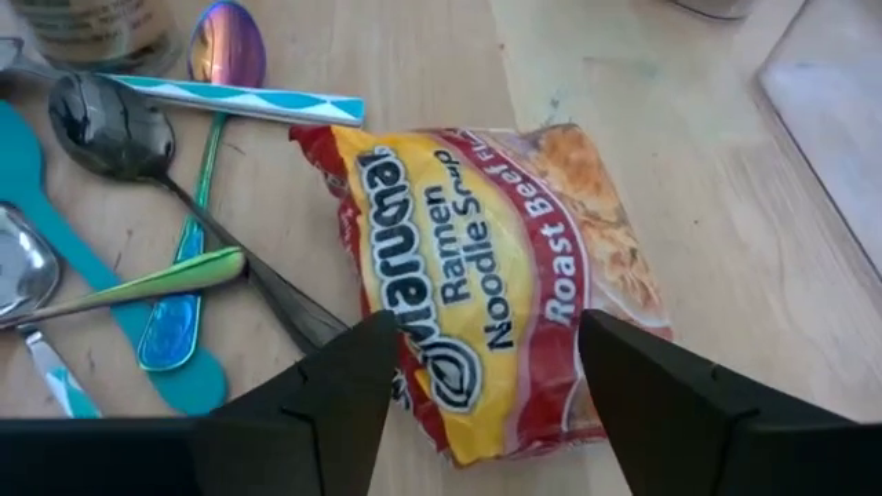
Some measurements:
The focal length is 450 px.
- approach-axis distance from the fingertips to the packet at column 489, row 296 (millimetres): 15
